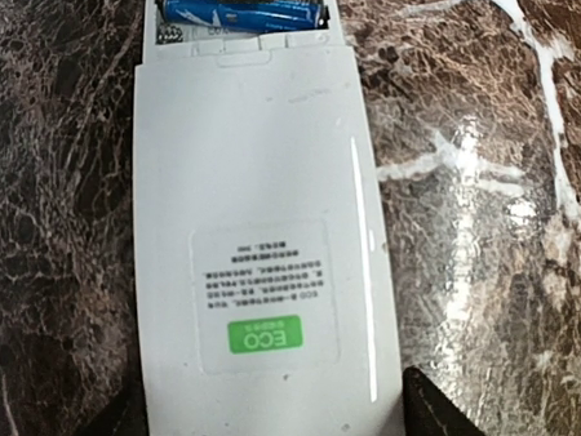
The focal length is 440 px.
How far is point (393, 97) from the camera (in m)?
0.119
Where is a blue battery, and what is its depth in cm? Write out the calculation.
Pixel: (189, 4)
Edge pixels: (163, 2), (321, 22)
Size in the image = √((321 − 163)² + (22 − 2)²) = 159 px
Actual size ≈ 4.2 cm
Depth = focal length × actual size ÷ size in the image = 440 × 4.2 ÷ 159 = 11.6 cm
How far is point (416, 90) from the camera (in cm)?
12.0
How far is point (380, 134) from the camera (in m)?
0.116
